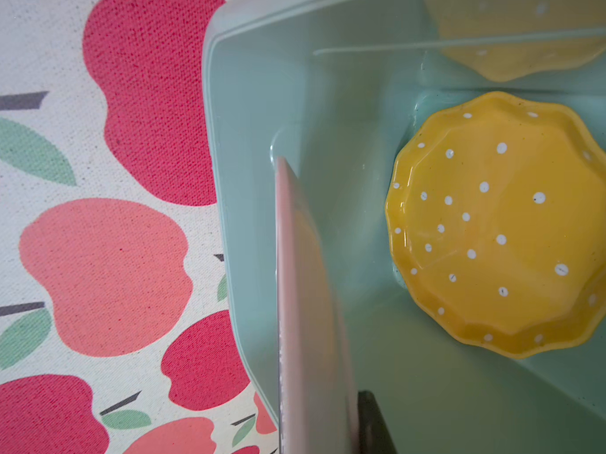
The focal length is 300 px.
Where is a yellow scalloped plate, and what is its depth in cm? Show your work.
Location: (510, 203)
Endpoints: (430, 315), (591, 137)
Size in the image = sqrt((591 - 430)**2 + (315 - 137)**2) = 240 px
Actual size ~ 18.5 cm
Depth = focal length * actual size / size in the image = 300 * 18.5 / 240 = 23.1 cm
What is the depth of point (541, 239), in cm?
22.1
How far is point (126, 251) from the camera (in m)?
0.309
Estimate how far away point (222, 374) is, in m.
0.470
